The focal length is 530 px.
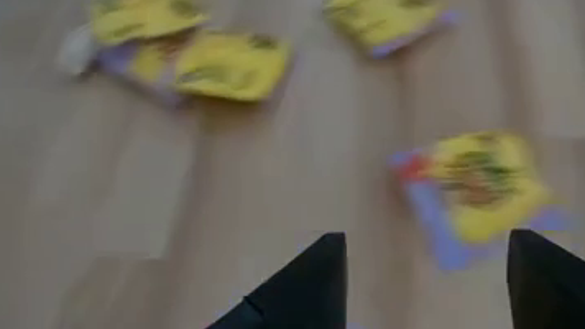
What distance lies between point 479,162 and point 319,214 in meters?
0.102

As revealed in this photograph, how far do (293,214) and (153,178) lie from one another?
92 mm

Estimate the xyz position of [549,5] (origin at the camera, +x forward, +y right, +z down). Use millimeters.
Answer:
(412, 210, -130)

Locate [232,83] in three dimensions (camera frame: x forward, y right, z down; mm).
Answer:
(359, -38, -53)

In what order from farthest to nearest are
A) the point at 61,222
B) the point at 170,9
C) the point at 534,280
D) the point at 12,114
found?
the point at 170,9, the point at 12,114, the point at 61,222, the point at 534,280

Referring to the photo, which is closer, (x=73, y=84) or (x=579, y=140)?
(x=579, y=140)

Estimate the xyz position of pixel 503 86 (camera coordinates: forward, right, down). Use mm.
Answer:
(368, 152, -56)

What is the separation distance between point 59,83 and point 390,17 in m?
0.243

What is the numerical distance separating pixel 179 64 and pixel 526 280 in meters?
0.321

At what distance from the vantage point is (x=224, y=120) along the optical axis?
369 millimetres

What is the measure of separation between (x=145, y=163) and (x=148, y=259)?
0.067 metres

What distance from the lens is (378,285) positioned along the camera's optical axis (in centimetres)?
29.4

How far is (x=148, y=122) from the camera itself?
37.3cm

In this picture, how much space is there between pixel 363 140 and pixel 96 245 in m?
0.173

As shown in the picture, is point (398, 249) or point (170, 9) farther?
point (170, 9)

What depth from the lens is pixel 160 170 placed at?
0.350m

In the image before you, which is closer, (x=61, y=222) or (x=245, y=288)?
(x=245, y=288)

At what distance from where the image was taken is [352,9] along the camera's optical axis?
1.351 feet

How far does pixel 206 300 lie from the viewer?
11.75 inches

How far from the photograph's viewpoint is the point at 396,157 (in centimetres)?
32.6

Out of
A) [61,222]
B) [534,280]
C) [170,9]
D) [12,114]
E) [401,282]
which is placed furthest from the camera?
[170,9]

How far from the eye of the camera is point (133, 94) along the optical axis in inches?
15.33

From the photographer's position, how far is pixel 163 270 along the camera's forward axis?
0.311 metres
